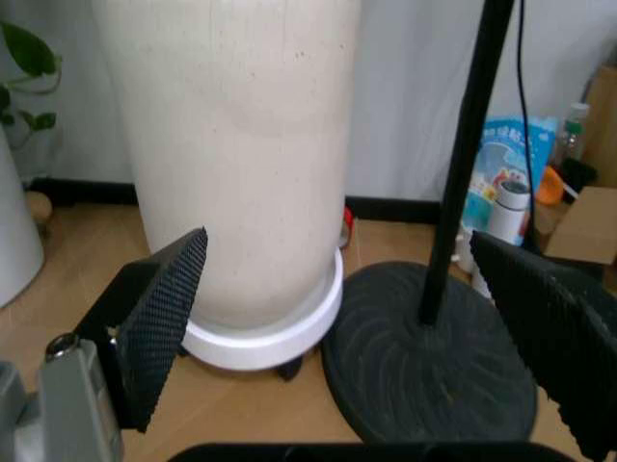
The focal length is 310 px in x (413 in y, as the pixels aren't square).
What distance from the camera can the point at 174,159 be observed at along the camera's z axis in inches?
16.51

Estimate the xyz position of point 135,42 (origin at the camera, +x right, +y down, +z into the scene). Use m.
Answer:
(-0.210, -0.175, 0.378)

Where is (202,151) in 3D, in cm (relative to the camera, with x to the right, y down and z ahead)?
(-13.4, -7.9, 40.4)

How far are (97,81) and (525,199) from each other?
1177 mm

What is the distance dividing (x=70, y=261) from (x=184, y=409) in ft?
1.81

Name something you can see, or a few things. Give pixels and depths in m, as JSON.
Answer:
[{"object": "plant pot", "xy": [236, 164], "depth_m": 0.411}]

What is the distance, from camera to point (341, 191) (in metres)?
0.56

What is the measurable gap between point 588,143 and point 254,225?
0.91m

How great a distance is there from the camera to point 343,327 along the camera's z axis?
661 millimetres

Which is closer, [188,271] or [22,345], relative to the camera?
[188,271]

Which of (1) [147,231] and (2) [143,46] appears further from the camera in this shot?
(1) [147,231]

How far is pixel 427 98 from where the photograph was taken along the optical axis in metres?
0.89

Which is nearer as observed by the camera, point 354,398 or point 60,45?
point 354,398

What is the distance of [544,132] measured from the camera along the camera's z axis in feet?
2.58

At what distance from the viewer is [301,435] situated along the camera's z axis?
0.55 m

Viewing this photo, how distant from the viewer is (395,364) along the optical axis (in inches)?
23.38

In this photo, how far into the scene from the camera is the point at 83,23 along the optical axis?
0.86 meters

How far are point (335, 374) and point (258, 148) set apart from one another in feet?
1.20
